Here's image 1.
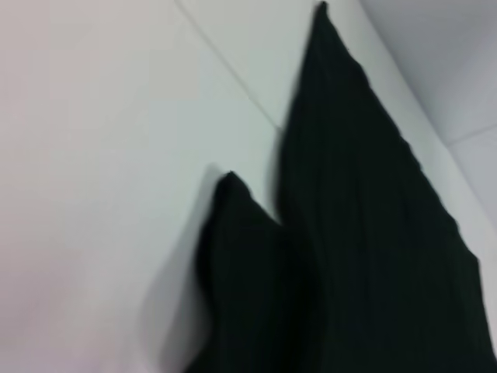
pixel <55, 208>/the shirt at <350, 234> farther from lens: the shirt at <350, 234>
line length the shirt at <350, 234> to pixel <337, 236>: 1 inch
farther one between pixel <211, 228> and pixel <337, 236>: pixel <337, 236>
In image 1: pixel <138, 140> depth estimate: 10 inches
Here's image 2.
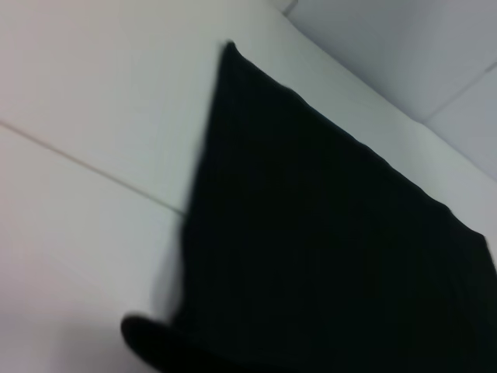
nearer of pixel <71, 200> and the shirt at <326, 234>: pixel <71, 200>
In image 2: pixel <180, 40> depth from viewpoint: 20 inches
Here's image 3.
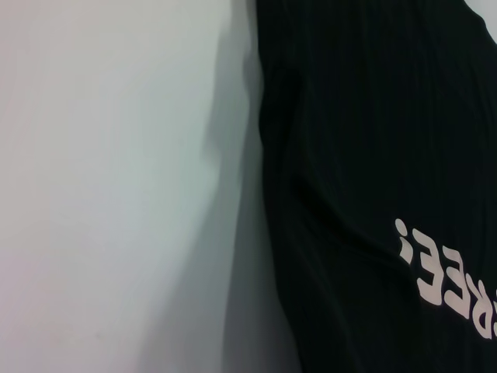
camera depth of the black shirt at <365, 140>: 13 inches
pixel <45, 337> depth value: 6 inches
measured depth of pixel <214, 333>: 8 inches
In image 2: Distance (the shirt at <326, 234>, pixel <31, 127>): 11 inches
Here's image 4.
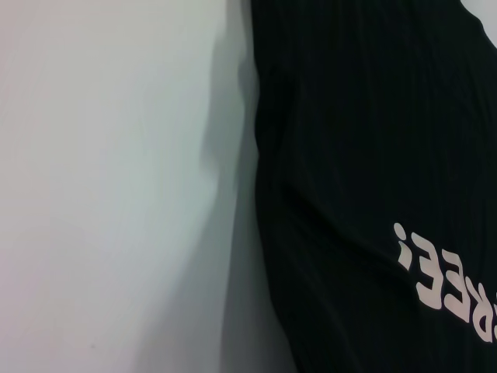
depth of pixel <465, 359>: 13 inches
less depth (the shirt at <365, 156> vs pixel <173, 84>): pixel <173, 84>
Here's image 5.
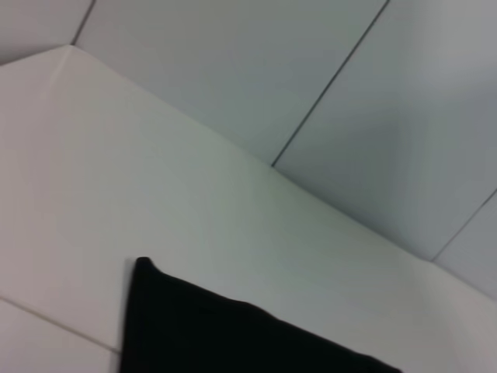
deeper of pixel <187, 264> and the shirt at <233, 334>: pixel <187, 264>
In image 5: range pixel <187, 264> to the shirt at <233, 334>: 3 inches
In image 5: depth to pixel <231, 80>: 30 inches
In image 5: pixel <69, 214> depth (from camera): 15 inches
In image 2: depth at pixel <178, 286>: 12 inches
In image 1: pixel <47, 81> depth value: 8 inches
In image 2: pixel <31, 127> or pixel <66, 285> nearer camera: pixel <66, 285>
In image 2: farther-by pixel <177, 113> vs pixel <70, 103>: 3 inches
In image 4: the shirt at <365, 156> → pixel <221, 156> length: 5 inches
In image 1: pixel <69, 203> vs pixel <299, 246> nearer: pixel <69, 203>
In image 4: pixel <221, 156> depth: 10 inches
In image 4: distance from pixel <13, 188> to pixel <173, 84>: 4 inches
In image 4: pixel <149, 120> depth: 9 inches
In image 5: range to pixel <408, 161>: 33 inches
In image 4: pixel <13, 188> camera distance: 7 inches
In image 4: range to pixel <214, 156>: 10 inches
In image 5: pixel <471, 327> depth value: 29 inches
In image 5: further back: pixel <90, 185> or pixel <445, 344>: pixel <445, 344>
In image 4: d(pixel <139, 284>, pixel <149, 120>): 3 inches
